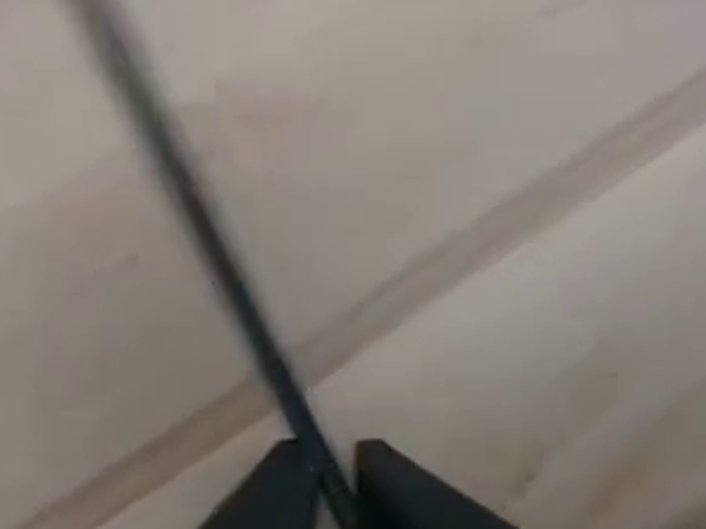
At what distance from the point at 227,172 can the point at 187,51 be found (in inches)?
0.67

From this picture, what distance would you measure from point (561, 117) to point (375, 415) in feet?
0.165

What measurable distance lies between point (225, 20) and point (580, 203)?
5.6 cm

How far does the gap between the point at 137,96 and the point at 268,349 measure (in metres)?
0.038

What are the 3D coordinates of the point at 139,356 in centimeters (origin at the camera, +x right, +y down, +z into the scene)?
(-2.8, 1.2, 9.9)

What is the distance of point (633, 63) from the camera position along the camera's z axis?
12.1cm

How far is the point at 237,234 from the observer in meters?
0.104

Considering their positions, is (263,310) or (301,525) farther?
(263,310)

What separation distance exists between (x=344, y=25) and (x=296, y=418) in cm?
5.4

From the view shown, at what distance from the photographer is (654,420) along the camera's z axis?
11.7 centimetres

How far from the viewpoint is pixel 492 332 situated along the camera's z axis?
0.111 m

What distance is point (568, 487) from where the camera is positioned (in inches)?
4.42

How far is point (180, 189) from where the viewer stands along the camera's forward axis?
0.335 ft

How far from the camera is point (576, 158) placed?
0.117 meters

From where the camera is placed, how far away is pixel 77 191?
0.324 ft

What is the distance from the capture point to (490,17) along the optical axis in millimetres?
116

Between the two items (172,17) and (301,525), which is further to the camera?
(172,17)

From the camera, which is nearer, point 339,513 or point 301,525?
point 301,525

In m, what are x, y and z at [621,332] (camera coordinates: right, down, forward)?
(0.038, 0.010, 0.116)

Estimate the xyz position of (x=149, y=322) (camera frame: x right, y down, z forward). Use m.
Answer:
(-0.027, 0.008, 0.099)
